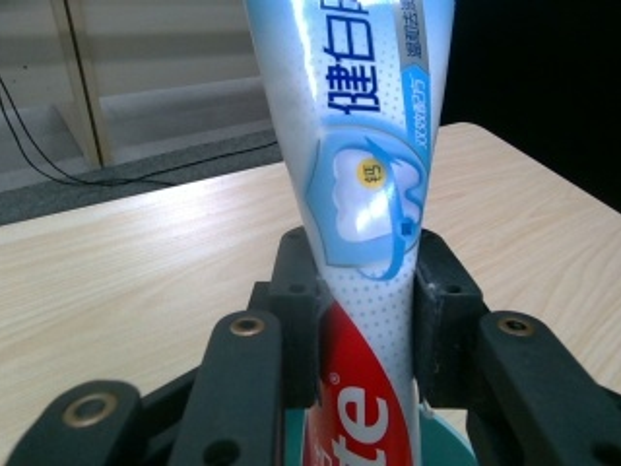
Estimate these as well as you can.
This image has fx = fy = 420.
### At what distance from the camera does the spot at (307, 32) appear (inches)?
It's roughly 3.0 inches from the lens.

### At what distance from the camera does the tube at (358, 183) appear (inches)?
It's roughly 3.1 inches from the lens.

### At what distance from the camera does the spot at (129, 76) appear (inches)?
It's roughly 52.0 inches from the lens.

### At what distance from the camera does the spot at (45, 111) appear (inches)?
It's roughly 57.6 inches from the lens.

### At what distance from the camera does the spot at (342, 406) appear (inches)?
It's roughly 3.2 inches from the lens.

